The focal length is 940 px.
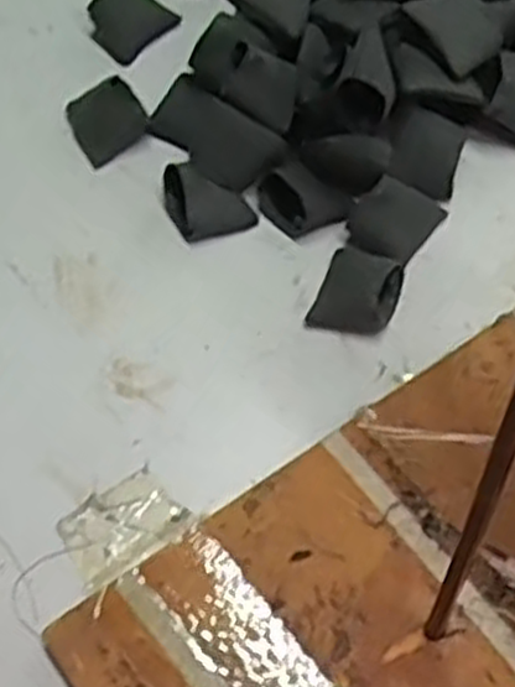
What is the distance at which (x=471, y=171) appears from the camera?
1.573 ft

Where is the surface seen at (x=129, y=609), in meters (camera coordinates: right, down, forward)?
(-0.049, 0.102, 0.356)

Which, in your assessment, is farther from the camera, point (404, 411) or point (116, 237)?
point (116, 237)

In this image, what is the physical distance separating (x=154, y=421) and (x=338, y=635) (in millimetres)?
124

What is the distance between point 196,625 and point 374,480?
0.302 ft

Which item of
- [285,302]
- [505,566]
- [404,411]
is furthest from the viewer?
[285,302]

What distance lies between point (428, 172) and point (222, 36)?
121 millimetres

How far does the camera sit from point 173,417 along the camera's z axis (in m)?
0.41

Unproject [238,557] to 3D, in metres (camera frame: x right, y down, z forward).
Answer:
(-0.007, 0.084, 0.367)

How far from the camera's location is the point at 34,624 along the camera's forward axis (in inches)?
14.35

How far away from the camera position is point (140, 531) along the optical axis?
0.38 m

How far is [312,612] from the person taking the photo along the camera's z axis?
0.35 meters

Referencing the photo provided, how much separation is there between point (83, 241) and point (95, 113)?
2.99 inches

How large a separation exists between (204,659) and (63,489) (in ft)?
0.32

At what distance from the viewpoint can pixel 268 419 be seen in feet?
1.34

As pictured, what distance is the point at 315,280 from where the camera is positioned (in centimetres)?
44.6

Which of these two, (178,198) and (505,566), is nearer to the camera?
(505,566)

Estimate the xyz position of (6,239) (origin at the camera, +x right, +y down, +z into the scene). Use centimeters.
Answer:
(-12.1, -5.0, 46.5)

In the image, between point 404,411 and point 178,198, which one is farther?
point 178,198

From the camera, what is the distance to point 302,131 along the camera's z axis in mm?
471

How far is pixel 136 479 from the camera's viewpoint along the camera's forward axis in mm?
396

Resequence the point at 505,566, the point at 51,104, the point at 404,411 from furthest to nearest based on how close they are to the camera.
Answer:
the point at 51,104
the point at 404,411
the point at 505,566

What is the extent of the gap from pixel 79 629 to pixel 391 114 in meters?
0.28
